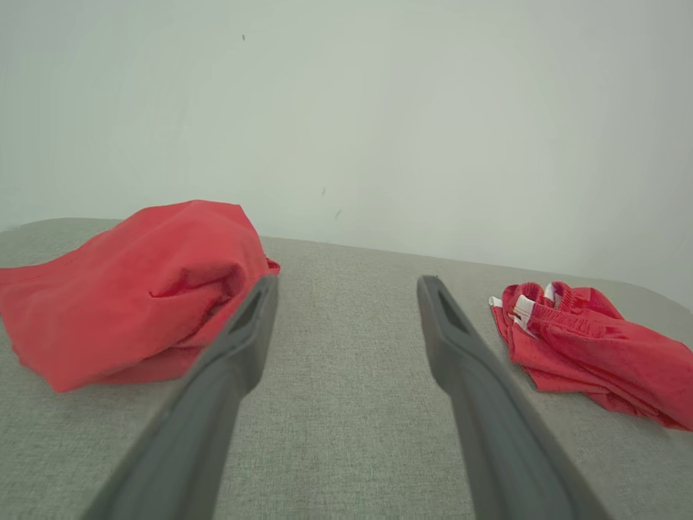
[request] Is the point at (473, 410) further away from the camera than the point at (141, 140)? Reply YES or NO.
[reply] NO
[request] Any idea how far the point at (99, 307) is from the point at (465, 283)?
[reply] Approximately 38.7 centimeters
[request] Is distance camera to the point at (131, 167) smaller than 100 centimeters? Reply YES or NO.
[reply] YES
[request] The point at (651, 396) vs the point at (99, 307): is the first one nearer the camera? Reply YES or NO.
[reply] NO
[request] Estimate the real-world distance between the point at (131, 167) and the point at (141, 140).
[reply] Approximately 4.4 centimeters
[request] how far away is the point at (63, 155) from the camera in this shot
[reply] Approximately 48.4 centimeters
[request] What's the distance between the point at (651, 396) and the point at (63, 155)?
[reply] Approximately 72.4 centimeters
